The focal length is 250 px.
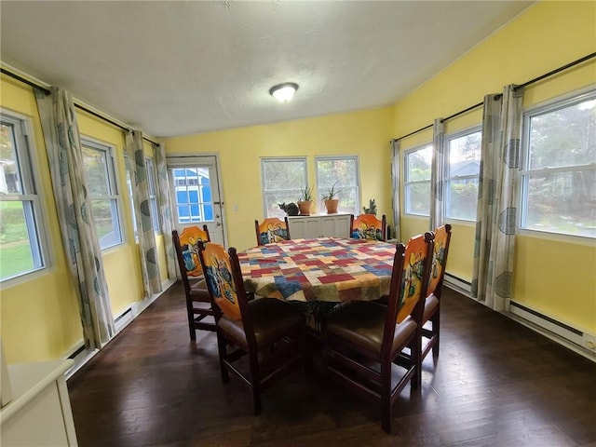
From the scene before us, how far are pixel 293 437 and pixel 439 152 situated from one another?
327cm

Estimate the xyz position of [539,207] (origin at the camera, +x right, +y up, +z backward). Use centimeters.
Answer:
(210, 14, -219)

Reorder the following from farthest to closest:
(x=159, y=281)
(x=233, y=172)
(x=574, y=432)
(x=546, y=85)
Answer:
1. (x=233, y=172)
2. (x=159, y=281)
3. (x=546, y=85)
4. (x=574, y=432)

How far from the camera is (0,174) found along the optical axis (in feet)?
5.31

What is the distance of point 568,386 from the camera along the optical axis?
5.04 ft

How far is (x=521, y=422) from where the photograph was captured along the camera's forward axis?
133cm

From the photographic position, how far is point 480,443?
123 centimetres

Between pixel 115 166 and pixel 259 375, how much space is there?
2.71 m

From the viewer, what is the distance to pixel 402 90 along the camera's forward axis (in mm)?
3648

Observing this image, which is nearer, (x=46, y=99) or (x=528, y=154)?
(x=46, y=99)

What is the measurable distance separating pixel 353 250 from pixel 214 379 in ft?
4.63

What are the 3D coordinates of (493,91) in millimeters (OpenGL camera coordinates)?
(1925, 1300, -2492)

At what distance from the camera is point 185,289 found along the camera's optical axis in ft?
7.29

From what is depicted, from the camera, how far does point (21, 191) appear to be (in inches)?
68.2

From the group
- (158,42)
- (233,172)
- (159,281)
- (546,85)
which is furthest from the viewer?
(233,172)

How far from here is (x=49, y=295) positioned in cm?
181

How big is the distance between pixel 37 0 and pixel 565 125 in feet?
11.3

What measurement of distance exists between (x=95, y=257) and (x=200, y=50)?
1.82 m

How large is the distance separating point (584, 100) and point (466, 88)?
1.15 metres

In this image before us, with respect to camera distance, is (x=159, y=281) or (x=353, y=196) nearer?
(x=159, y=281)

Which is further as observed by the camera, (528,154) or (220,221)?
(220,221)

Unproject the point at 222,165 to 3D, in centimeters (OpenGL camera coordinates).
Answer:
(-120, 92, -398)

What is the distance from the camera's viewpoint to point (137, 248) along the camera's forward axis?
3053 mm
